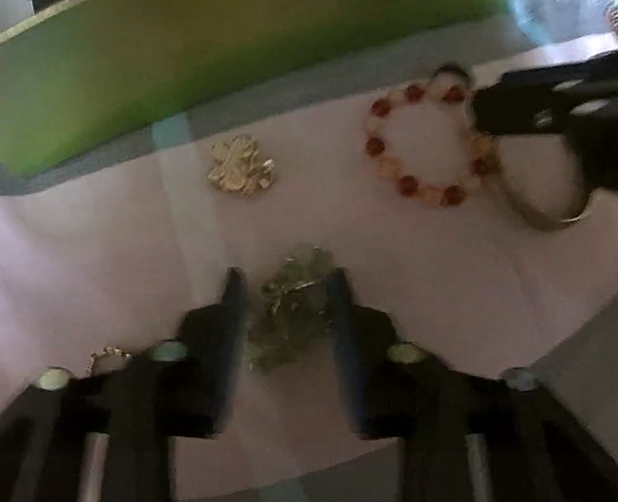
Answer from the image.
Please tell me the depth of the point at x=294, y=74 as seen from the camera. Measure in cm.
About 15.8 cm from the camera.
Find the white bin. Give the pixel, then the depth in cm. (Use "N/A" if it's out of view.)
N/A
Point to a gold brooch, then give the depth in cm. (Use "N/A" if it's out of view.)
x=239, y=172, 14.4 cm
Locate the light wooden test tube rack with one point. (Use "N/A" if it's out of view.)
N/A
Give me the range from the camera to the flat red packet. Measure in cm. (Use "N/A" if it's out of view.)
N/A
